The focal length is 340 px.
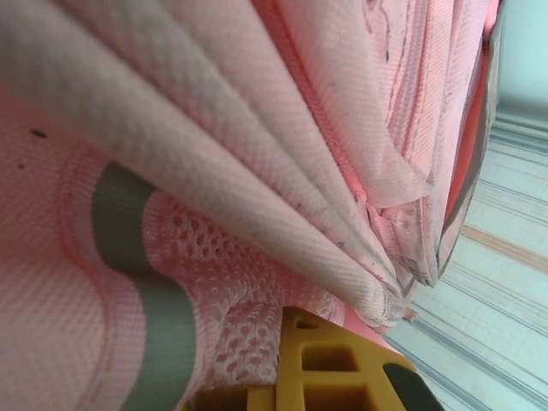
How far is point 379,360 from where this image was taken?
0.06m

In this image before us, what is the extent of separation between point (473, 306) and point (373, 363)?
0.75m

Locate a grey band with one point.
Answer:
[145, 292]

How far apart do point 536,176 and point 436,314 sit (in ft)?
1.16

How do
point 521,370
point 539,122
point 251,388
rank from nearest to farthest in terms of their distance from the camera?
point 251,388 → point 521,370 → point 539,122

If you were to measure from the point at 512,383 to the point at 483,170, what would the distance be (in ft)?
1.39

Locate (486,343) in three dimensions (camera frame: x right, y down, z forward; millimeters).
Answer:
(421, 273, 643)

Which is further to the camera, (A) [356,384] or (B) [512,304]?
(B) [512,304]

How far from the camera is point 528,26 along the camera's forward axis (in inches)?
22.16

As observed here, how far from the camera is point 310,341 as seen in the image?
72 mm

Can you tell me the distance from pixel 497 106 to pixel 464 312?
468 millimetres

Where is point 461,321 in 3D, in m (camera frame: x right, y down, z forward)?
(0.390, 0.241, 0.674)

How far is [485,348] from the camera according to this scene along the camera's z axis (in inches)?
25.25

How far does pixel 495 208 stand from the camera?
0.70 m

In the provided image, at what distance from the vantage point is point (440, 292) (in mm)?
709

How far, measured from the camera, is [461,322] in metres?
0.67

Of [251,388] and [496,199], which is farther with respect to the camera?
[496,199]

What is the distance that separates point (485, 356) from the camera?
63.8 cm
